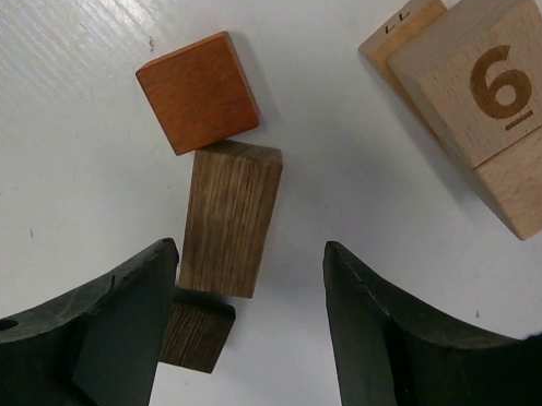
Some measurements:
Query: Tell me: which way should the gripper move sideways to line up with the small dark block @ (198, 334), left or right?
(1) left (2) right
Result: (1)
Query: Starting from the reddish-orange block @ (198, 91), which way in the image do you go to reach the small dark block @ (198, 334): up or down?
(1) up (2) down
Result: (2)
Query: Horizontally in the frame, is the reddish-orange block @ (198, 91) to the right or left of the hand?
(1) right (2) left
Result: (2)
